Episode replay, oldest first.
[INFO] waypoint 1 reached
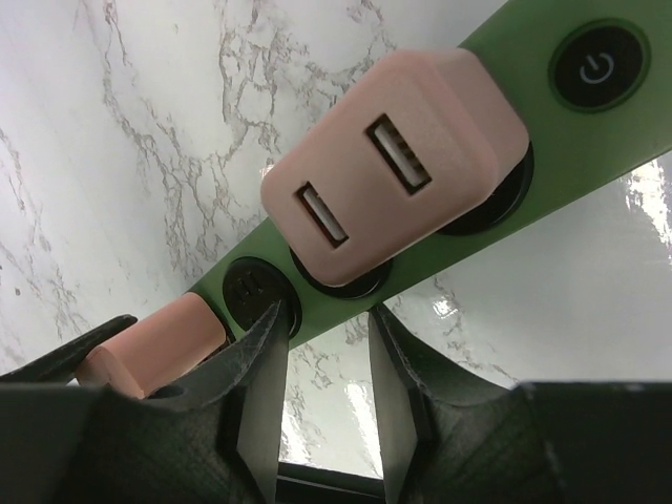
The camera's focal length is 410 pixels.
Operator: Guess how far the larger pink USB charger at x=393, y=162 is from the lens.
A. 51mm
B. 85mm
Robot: B. 85mm
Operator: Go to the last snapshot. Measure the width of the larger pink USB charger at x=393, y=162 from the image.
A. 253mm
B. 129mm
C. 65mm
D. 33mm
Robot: D. 33mm
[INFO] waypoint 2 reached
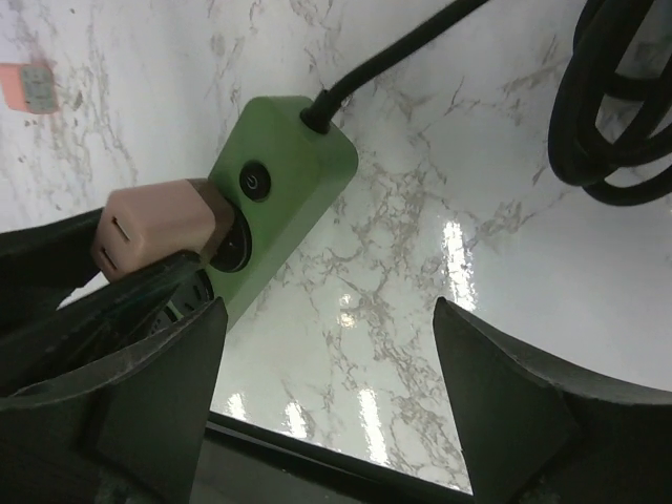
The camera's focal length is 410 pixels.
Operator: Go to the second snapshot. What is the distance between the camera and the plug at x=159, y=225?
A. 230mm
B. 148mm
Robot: B. 148mm
